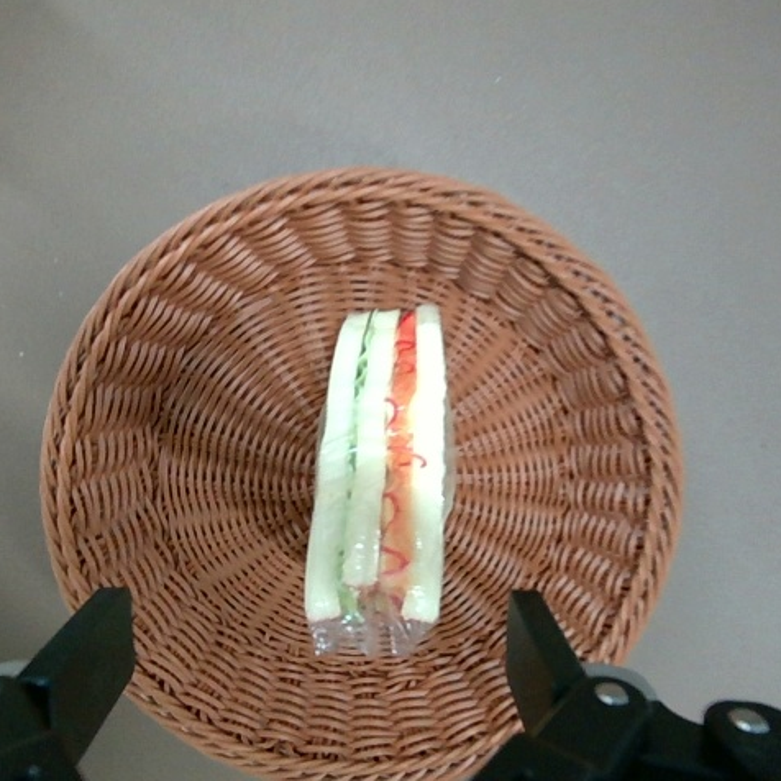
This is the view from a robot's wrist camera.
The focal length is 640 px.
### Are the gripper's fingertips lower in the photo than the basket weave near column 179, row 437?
yes

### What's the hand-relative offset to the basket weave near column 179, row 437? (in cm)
8.6 left, 0.4 up, 16.7 forward

